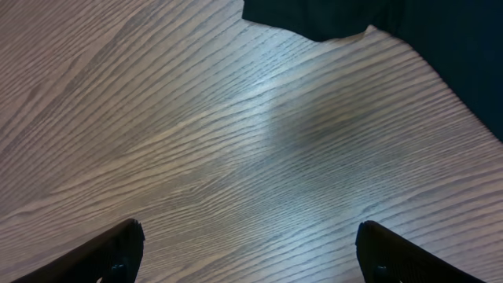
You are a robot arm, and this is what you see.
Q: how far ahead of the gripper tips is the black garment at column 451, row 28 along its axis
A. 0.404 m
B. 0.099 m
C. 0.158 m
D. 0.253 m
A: C
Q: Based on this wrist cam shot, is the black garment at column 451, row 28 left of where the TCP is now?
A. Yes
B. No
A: B
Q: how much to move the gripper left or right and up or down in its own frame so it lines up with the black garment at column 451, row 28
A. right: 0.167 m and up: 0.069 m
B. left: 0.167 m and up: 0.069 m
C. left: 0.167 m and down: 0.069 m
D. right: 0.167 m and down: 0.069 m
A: A
